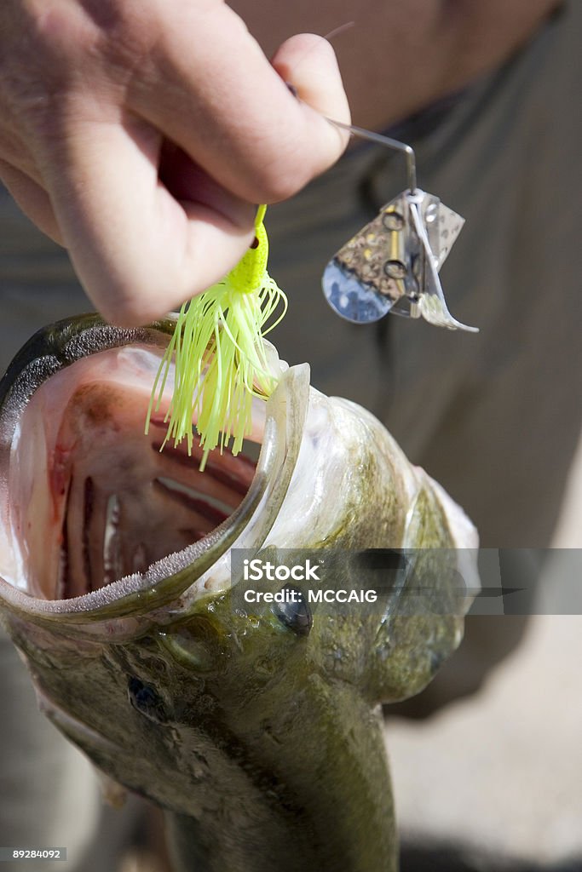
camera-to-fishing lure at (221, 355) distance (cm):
40.1
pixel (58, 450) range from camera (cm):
44.5
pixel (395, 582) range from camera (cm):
46.1
